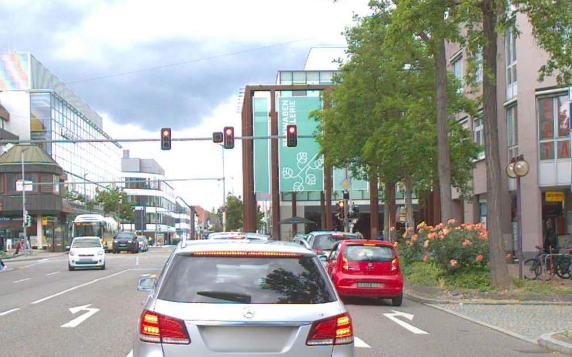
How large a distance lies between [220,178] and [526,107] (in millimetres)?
38293

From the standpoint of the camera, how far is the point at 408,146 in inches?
1271

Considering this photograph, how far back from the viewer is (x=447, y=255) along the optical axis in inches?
1015

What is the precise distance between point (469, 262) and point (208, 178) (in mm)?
51270

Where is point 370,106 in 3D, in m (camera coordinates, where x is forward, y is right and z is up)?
(34.40, 3.04, 2.47)

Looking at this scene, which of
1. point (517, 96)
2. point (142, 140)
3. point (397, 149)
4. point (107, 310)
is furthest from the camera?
point (142, 140)

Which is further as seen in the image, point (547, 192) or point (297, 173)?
point (297, 173)

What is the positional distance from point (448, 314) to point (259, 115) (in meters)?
57.9

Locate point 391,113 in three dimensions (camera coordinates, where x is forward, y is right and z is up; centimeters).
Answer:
(3660, 405, 239)

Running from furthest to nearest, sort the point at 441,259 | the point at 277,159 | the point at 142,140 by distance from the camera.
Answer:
the point at 277,159 → the point at 142,140 → the point at 441,259

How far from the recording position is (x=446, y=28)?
2473 cm

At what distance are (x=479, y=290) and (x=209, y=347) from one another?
1747 cm

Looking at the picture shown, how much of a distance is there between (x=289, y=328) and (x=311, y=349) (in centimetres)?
22

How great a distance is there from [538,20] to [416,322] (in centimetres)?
938

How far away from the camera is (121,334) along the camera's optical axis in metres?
14.4

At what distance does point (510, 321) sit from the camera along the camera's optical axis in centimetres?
1748

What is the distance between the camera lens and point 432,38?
2633 cm

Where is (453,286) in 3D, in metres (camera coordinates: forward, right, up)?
(24.11, 4.27, -2.65)

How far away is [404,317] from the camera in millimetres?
18568

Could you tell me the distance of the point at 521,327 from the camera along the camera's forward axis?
1632 cm

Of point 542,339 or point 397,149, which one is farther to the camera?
point 397,149

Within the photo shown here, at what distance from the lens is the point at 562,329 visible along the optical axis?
15086 mm

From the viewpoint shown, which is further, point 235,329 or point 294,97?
point 294,97
